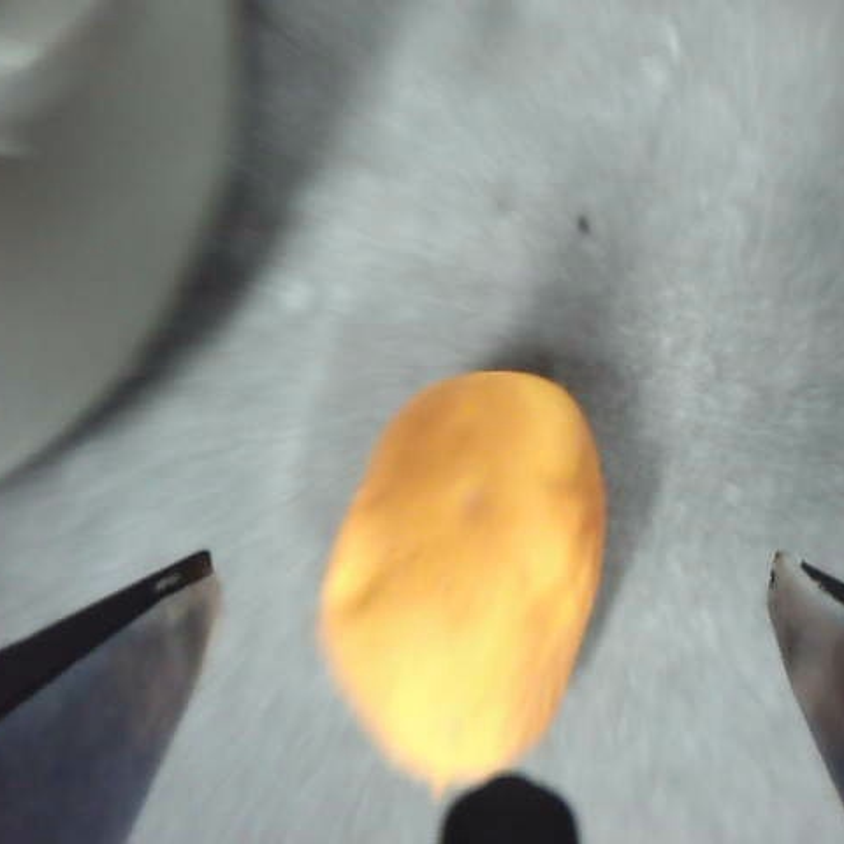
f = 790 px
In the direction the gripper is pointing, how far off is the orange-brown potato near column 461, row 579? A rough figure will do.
2 cm.
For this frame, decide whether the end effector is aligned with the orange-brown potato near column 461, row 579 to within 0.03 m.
Yes.
